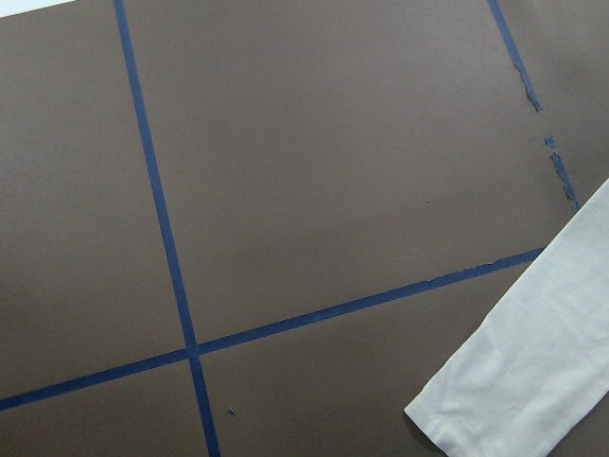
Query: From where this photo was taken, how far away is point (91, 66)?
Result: 524 millimeters
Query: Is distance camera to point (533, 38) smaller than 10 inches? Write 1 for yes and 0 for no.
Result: 0
